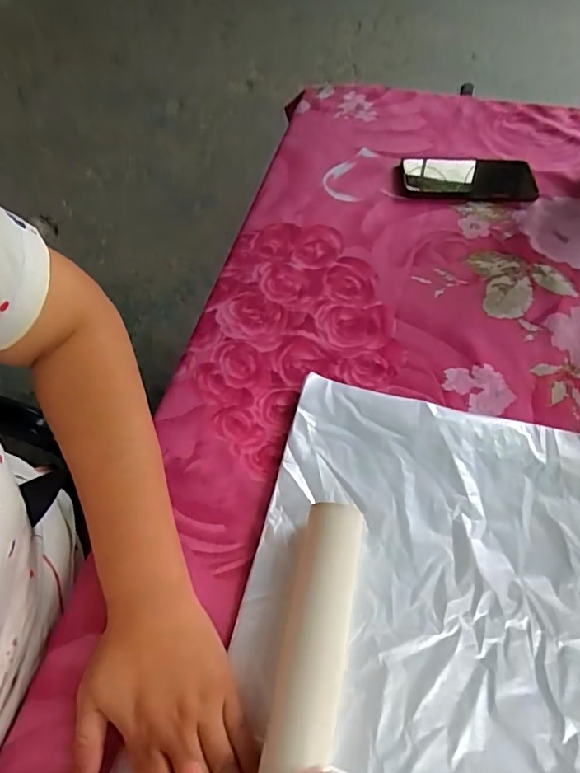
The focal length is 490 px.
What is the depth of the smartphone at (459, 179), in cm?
62.0
